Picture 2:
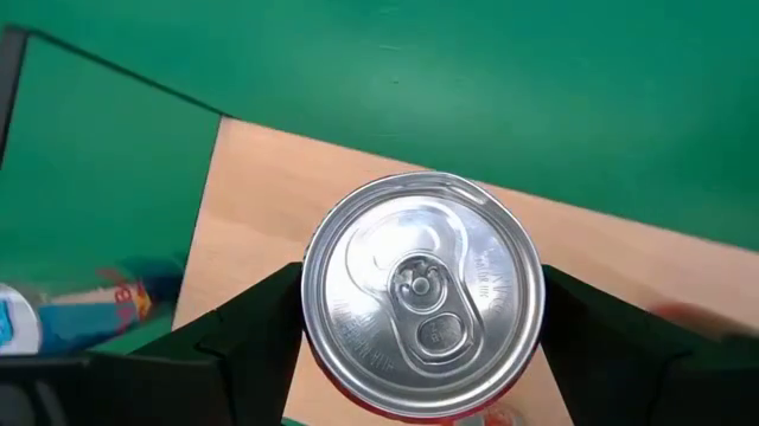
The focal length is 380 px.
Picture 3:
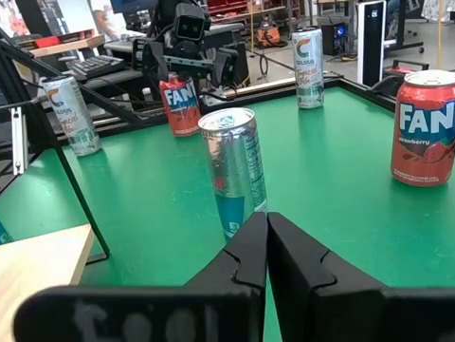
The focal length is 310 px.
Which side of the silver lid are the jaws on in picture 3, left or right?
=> left
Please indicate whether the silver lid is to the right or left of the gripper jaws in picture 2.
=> left
